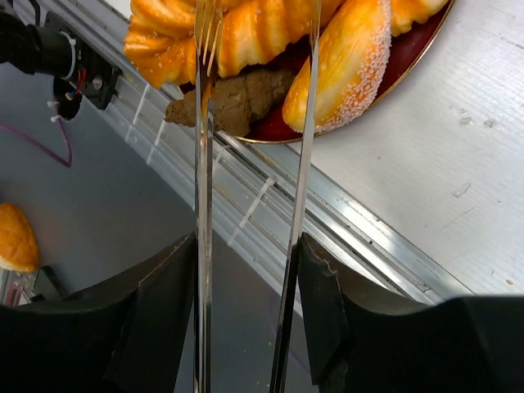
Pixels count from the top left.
**keeping the gripper still, which horizontal direction in the frame should the long sugary bun at (344, 65) go to line up with it?**
Left

**Does a forward translation of 8.5 inches leave the gripper's fingertips short of the point level with the long sugary bun at (344, 65)?**
Nope

**In the picture, would the long sugary bun at (344, 65) be moved right or left to get to the braided twist at (246, 24)?**
Left

**Does the gripper overshoot the braided twist at (246, 24) with its fingertips when it advances 10 inches in its pointing direction?**
Yep

